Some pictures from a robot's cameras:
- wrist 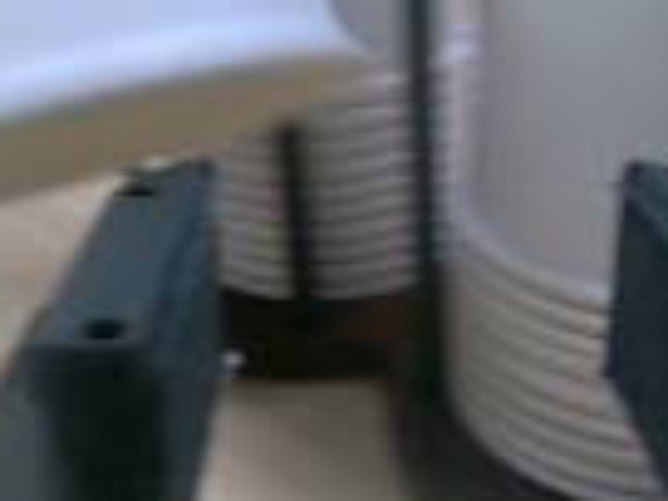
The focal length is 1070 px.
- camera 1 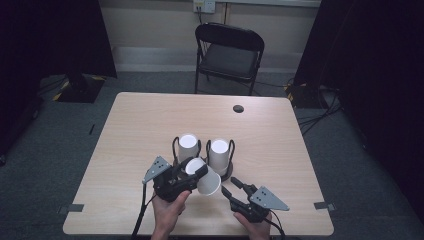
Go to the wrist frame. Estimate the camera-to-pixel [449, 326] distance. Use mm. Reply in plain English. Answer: The camera sees pixel [449, 326] at a depth of 211 mm.
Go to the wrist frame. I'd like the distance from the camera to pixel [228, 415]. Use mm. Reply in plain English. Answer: Pixel [228, 415] lies at roughly 236 mm from the camera.
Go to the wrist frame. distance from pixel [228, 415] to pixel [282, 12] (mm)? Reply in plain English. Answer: Taking depth into account, pixel [228, 415] and pixel [282, 12] are 140 mm apart.
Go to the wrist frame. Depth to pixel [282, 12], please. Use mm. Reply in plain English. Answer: From the lens, pixel [282, 12] is about 111 mm away.
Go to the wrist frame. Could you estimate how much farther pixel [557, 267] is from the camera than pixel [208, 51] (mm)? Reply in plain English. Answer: The distance from the camera to pixel [557, 267] exceeds that to pixel [208, 51] by 72 mm.
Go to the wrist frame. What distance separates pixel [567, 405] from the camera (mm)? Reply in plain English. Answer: Seen from the camera, pixel [567, 405] lies at a depth of 184 mm.
